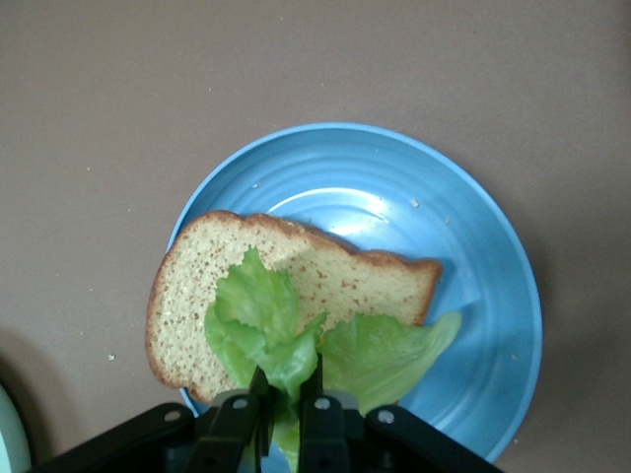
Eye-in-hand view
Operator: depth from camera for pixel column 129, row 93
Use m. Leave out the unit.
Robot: 0.260
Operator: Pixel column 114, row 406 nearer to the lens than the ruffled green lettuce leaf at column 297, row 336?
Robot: no
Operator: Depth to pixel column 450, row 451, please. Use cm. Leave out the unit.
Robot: 9.5
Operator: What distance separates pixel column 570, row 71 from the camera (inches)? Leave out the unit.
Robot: 6.9
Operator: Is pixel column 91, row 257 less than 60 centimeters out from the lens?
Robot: yes
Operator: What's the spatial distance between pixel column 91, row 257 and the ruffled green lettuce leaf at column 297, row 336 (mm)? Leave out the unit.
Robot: 215
